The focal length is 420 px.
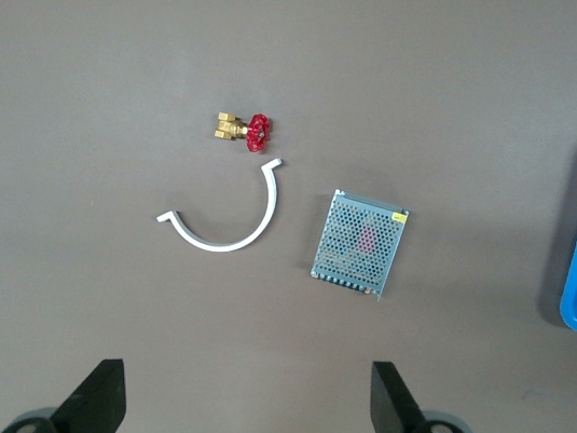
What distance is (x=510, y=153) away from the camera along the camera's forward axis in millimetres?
569

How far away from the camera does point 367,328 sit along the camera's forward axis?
24.28 inches

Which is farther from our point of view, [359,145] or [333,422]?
[333,422]

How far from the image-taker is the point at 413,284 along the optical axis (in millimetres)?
603

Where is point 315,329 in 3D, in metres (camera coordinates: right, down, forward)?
(0.040, 0.170, 0.625)

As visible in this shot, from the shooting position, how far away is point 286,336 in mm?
630

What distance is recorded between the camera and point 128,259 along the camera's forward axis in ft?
2.104

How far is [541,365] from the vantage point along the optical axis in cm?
59.9

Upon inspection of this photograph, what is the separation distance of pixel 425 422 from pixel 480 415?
60.8cm

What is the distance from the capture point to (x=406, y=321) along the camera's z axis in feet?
2.001

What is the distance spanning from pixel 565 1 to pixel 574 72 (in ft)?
0.289

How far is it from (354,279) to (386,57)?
0.303 meters

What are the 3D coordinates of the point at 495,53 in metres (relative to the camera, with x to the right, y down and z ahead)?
(0.270, -0.212, 0.556)

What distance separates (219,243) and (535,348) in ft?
1.568

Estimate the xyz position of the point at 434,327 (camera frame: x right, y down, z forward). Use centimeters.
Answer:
(21.0, 16.1, 60.7)

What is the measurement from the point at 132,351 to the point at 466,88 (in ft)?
2.071

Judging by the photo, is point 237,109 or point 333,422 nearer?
point 237,109

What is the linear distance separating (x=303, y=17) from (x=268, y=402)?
1.864 ft

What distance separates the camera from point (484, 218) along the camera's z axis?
1.911 ft

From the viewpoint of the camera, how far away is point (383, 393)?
13.3cm

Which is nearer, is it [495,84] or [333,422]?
[495,84]
